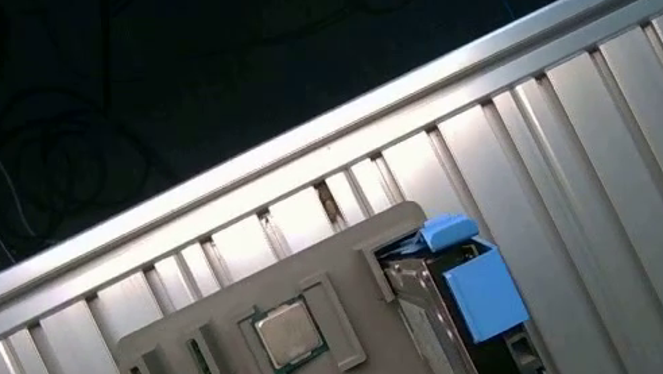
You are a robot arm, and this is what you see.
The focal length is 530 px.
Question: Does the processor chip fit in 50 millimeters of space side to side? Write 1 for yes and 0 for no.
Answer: 1

